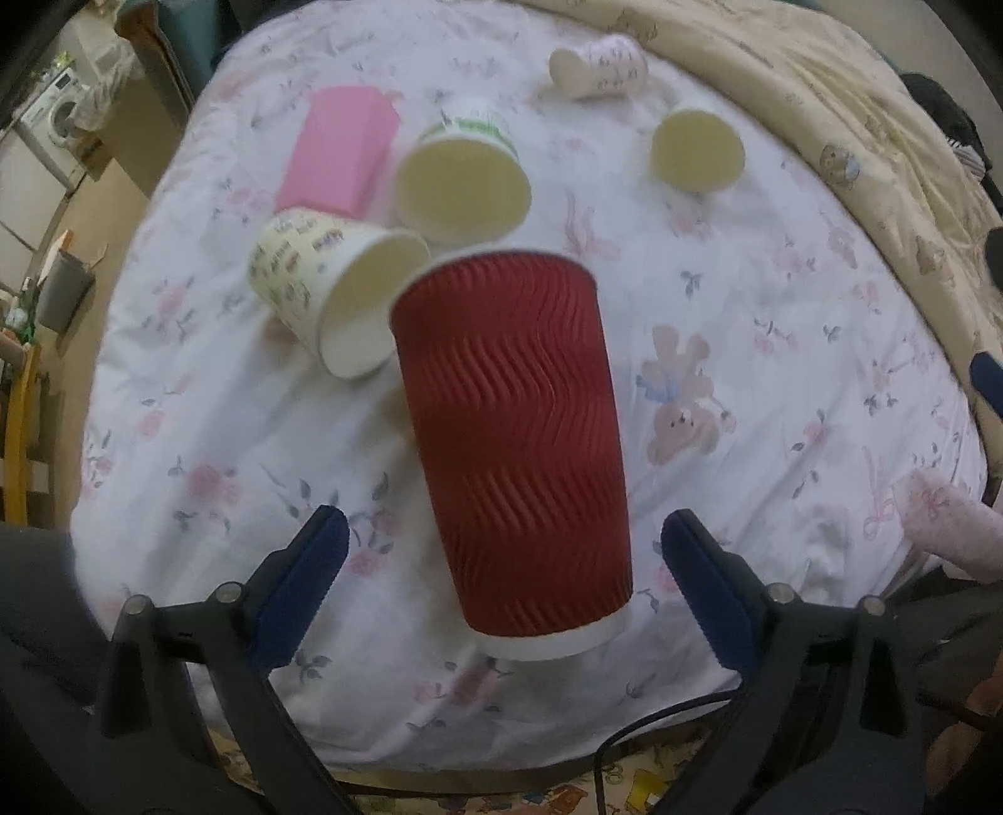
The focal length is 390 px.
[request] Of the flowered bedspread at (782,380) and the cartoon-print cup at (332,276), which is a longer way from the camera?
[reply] flowered bedspread
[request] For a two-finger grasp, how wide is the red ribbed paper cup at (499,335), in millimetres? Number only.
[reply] 66
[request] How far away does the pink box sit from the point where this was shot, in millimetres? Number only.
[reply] 168
